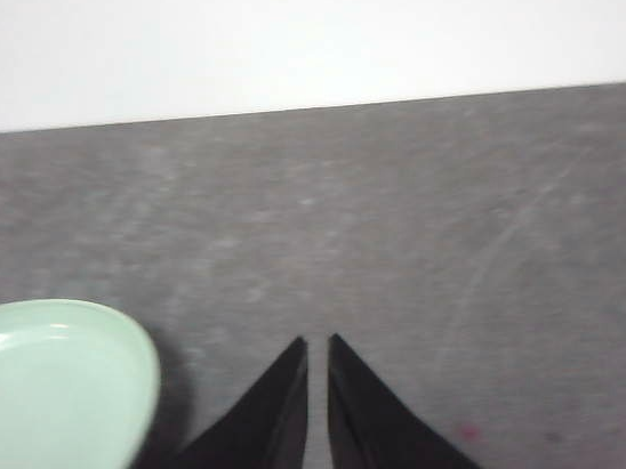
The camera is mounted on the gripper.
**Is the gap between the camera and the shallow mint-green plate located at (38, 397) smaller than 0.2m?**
No.

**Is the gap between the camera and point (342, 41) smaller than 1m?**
Yes.

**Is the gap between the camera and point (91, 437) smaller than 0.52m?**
Yes.

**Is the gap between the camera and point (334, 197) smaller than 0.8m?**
Yes.

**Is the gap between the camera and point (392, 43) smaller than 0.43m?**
No.

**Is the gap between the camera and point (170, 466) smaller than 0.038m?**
No.

